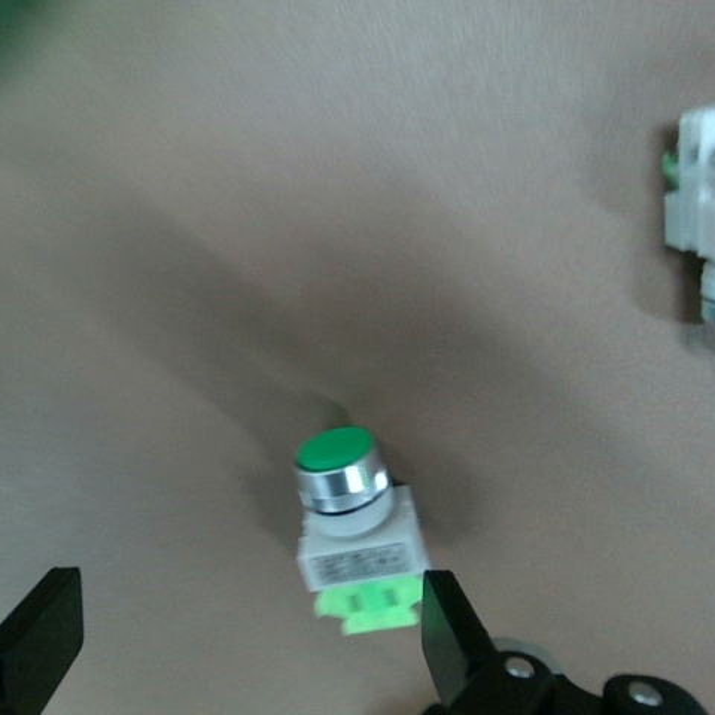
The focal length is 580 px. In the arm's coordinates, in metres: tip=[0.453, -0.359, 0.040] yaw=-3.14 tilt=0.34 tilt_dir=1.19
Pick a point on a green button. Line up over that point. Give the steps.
Green button: at (349, 528)
Going straight down, the gripper lands at: (278, 485)
Offset right in the image ~ 0.026 m
Offset up in the image ~ 0.001 m
Image right, in the arm's axes = (cos(yaw), sin(yaw)) = (cos(-3.14), sin(-3.14)) = (-1.000, -0.002)
Image up, in the arm's axes = (-sin(yaw), cos(yaw)) = (0.002, -1.000)
Move = offset right * image right + offset up * image up = 0.026 * (-1.000, -0.002) + 0.001 * (0.002, -1.000) = (-0.026, -0.001) m
New position = tip + move = (0.453, -0.359) + (-0.026, -0.001) = (0.427, -0.360) m
Length of the move = sqrt((-0.026)**2 + (-0.001)**2) = 0.026 m
Lined up already (within 0.02 m)? 0.026 >= 0.02, so no
